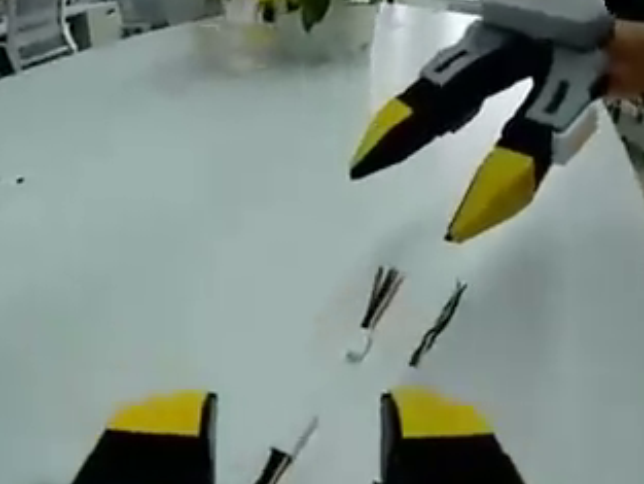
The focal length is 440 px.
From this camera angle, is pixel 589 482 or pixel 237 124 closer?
pixel 589 482

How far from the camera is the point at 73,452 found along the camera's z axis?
165 mm

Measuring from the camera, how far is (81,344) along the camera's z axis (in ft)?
0.722

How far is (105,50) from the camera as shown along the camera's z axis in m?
0.942

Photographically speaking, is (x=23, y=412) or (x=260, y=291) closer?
(x=23, y=412)

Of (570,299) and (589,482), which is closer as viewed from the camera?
(589,482)

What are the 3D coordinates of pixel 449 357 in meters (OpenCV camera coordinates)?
(0.070, 0.064, 0.227)

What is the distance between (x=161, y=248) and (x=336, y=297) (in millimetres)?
131

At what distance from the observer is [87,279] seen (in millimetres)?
267

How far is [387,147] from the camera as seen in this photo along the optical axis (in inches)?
8.74

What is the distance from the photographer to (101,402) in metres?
0.191

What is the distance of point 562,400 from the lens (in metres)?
0.197

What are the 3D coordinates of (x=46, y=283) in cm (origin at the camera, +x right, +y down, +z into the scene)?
(-19.1, 3.4, 25.9)

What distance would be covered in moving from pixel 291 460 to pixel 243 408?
36mm

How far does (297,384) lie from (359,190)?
0.203 metres

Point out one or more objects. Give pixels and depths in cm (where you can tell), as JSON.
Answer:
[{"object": "white connector", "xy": [354, 353], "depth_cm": 23.0}, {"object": "white table", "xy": [21, 299], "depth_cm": 24.3}, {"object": "black cable", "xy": [439, 324]}]

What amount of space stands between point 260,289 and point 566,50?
23.1cm

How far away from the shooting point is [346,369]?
0.221 meters
